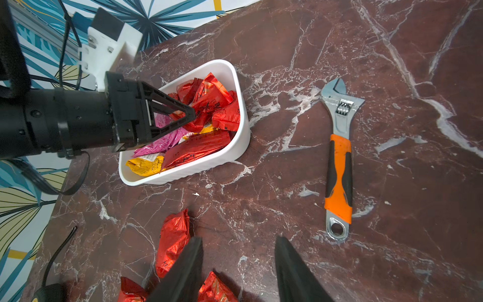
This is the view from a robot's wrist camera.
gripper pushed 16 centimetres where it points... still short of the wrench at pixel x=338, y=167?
no
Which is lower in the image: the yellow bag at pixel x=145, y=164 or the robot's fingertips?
the robot's fingertips
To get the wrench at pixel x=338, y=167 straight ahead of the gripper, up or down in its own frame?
down
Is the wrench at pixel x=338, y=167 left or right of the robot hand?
right
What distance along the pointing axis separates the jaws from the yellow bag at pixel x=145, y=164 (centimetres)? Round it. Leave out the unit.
19
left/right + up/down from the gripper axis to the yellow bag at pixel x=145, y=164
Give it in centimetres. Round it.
left 16 / down 7
